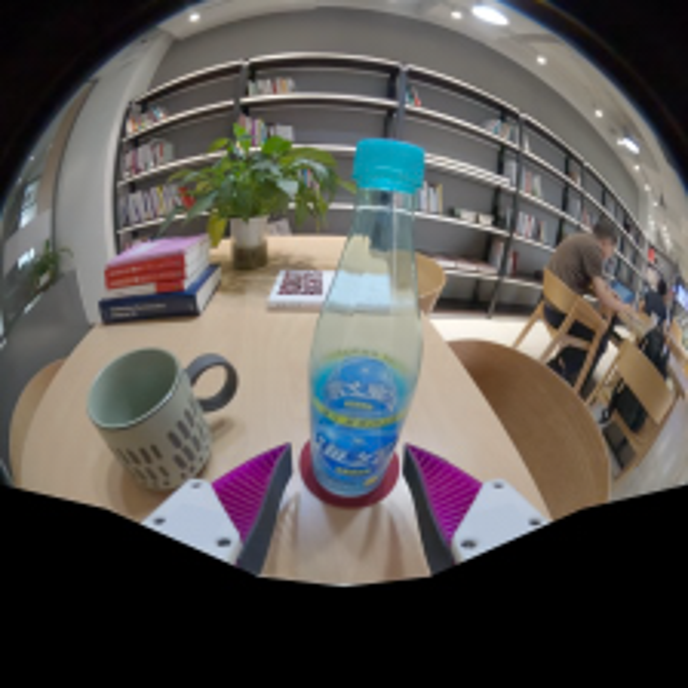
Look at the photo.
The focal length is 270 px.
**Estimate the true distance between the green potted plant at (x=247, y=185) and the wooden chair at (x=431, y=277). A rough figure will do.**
~62 centimetres

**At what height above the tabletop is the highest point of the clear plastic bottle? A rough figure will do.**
Its top is 23 centimetres up.

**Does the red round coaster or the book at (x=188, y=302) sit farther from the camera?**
That would be the book.

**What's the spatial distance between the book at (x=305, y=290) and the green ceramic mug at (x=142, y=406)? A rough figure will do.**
The distance is about 36 centimetres.

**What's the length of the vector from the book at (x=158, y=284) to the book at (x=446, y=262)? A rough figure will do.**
198 centimetres or so.

